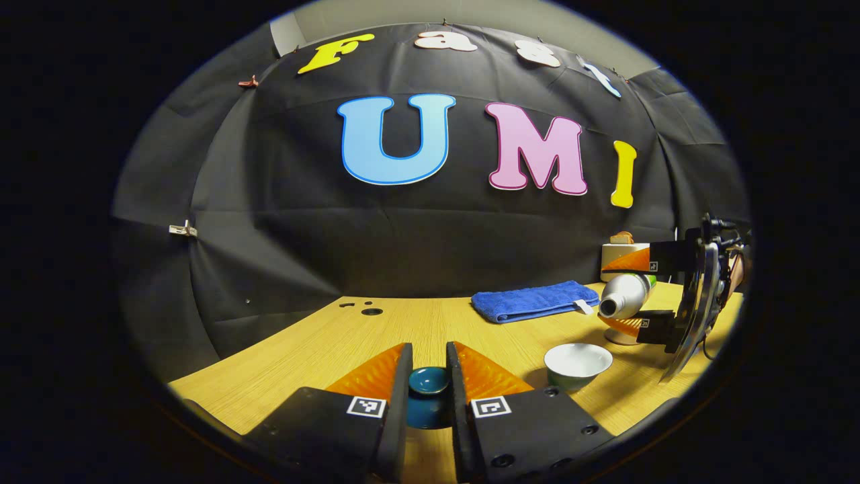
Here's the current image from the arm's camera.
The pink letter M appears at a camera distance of 50.5cm.
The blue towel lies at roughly 46.1cm from the camera.
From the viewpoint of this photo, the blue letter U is 50.4cm away.
